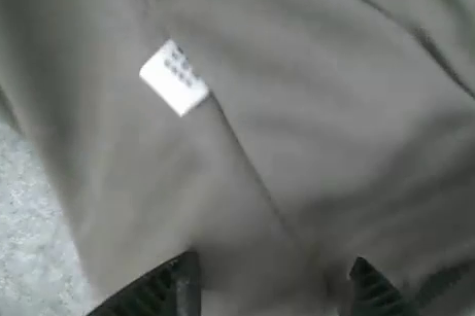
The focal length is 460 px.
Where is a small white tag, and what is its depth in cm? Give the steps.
Location: (172, 77)
Opposite edges: (153, 55), (200, 102)
Size in the image = √((200 - 153)² + (102 - 55)²) = 66 px
Real size ≈ 2.0 cm
Depth = focal length · real size / size in the image = 460 · 2.0 / 66 = 13.9 cm
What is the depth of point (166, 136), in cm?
15.4
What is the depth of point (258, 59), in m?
0.136
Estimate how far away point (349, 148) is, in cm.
14.4
